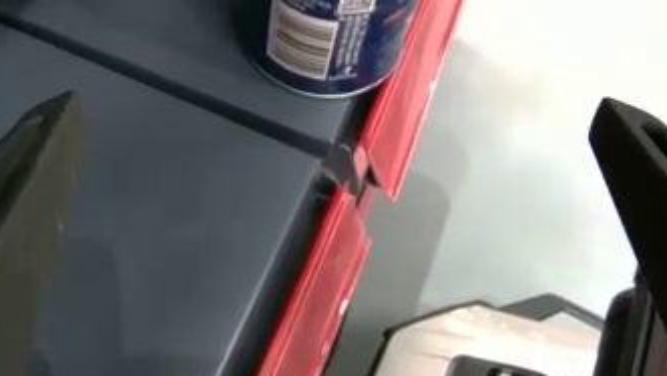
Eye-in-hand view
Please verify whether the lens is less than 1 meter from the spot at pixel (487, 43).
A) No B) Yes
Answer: A)
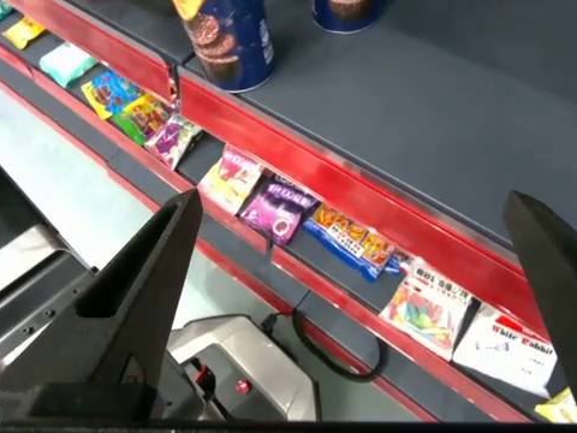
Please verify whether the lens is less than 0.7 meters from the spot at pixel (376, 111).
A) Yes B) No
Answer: A)
